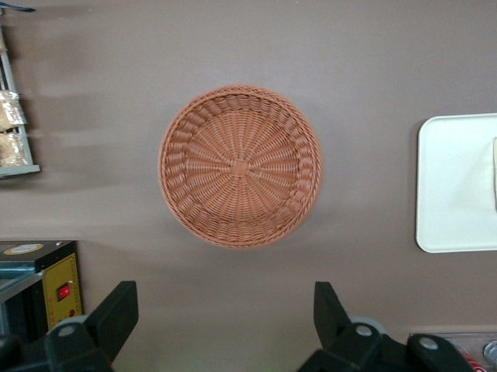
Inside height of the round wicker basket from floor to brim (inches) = 1.7
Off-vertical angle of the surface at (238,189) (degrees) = 89
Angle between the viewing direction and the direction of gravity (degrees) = 8
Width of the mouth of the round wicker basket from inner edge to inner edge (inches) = 10.9
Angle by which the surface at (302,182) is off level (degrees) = 55
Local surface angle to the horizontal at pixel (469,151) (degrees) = 0
